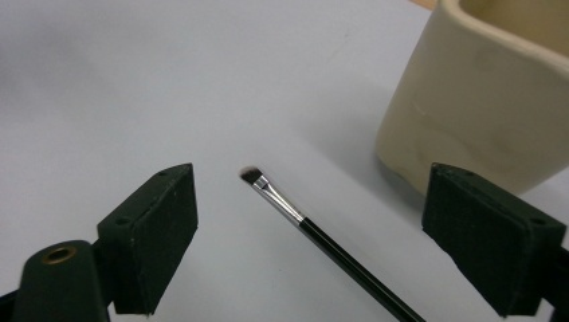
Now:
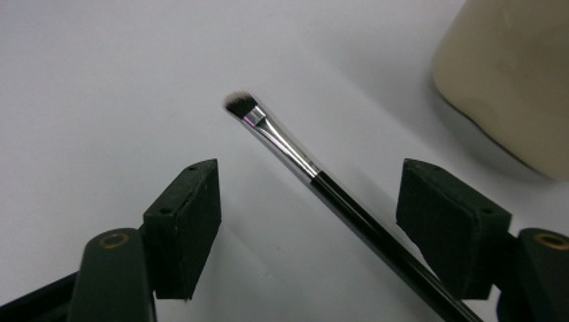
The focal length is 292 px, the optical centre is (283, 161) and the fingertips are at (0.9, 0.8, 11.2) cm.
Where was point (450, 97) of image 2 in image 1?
[388, 165]
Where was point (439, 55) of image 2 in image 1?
[377, 139]
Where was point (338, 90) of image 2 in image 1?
[315, 161]
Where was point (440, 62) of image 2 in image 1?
[379, 144]
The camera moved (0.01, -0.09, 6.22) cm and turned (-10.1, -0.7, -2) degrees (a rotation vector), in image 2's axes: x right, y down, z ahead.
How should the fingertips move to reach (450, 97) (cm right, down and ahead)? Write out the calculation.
Match in image 1: (388, 165)
Lens distortion: small
Without the rotation = (388, 165) rotated by (10.1, 0.7, 2) degrees = (394, 117)
Shift in x = 394 - 450 = -56 px
Pixels from centre = 394 - 283 = 111 px
Depth = (focal length × move right - pixels from centre × move ahead) / shift = (292 × 0.01 - 111 × 6.22) / (-56) = (2.92 - 690.42) / (-56) = -687.5 / (-56) = 12.3 cm
Right of the camera = (x - centre x) × depth / focal length = (450 - 283) × 12.3 / 292 = 7.0 cm
Down from the camera = (y - centre y) × depth / focal length = (97 - 161) × 12.3 / 292 = -2.7 cm
Offset = (right, down, depth) - fingertips = (7.0, -2.7, 12.3) - (0.9, 0.8, 11.2) = (6.1, -3.5, 1.1) cm
If I closed now, would that point be between the fingertips? no
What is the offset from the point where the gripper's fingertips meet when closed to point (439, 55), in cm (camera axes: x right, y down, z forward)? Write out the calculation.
Match in image 1: (377, 139)
Lens distortion: small
Without the rotation = (377, 139) rotated by (10.1, 0.7, 2) degrees = (385, 89)
Shift in x = 385 - 439 = -54 px
Pixels from centre = 385 - 283 = 102 px
Depth = (focal length × move right - pixels from centre × move ahead) / shift = (292 × 0.01 - 102 × 6.22) / (-54) = (2.92 - 634.44) / (-54) = -631.52 / (-54) = 11.7 cm
Right of the camera = (x - centre x) × depth / focal length = (439 - 283) × 11.7 / 292 = 6.3 cm
Down from the camera = (y - centre y) × depth / focal length = (55 - 161) × 11.7 / 292 = -4.2 cm
Offset = (right, down, depth) - fingertips = (6.3, -4.2, 11.7) - (0.9, 0.8, 11.2) = (5.4, -5.0, 0.5) cm
If I closed now, would that point be between the fingertips? no
